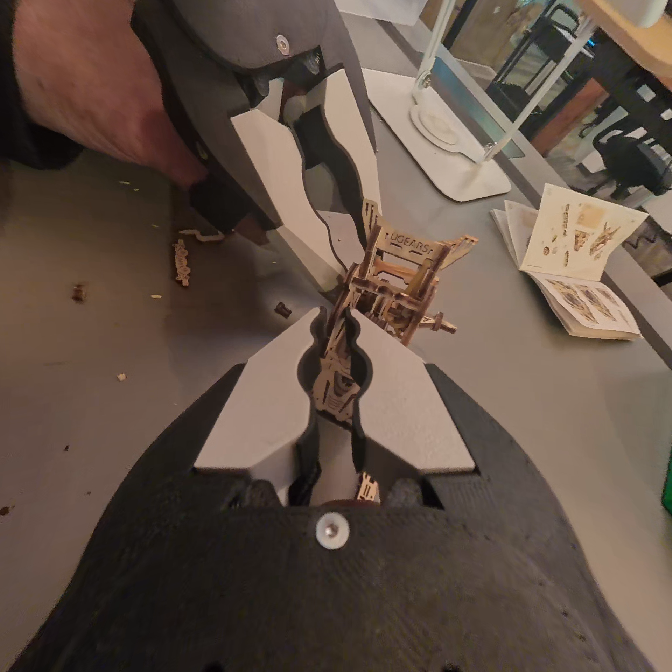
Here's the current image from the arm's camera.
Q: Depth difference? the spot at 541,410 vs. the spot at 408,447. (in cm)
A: 16.4 cm.
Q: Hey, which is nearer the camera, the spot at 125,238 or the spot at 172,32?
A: The spot at 172,32.
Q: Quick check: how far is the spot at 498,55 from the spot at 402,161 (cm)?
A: 443.2 cm.
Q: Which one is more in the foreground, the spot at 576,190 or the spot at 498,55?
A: The spot at 576,190.
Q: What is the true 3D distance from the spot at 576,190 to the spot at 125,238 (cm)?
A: 291.2 cm.
